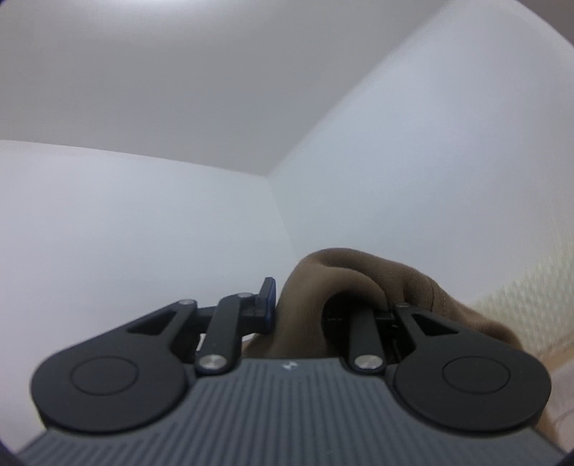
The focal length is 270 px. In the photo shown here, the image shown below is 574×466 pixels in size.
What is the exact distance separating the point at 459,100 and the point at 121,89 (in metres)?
1.794

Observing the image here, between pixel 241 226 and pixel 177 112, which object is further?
pixel 241 226

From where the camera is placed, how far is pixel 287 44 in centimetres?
119.4

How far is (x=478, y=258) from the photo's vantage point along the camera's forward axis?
108.2cm

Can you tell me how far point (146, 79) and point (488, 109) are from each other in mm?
1773

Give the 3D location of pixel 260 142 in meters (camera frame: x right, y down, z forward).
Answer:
(-0.231, -0.559, 1.762)

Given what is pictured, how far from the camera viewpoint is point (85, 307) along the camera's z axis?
2.698 feet

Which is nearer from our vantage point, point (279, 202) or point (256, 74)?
point (256, 74)

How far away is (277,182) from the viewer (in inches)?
81.62

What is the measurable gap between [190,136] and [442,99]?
1513 mm

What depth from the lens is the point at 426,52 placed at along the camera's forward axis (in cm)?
131.9

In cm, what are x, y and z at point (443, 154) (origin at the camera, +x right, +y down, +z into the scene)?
(82.0, -38.3, 126.3)

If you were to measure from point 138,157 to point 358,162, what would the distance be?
135.6 centimetres

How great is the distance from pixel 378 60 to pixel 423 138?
0.664 m

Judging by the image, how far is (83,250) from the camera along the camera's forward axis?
0.913 m

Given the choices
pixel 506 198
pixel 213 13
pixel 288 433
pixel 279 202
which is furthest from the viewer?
pixel 279 202

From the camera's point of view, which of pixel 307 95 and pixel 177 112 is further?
pixel 307 95

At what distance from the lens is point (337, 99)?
66.74 inches

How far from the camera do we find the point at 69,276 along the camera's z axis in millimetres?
816

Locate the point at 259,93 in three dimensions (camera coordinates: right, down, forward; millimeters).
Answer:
(-200, -758, 1407)

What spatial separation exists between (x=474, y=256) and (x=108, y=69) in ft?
6.438

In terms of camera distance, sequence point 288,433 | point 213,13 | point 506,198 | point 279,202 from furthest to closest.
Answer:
point 279,202 → point 506,198 → point 213,13 → point 288,433

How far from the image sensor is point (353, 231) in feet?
5.319
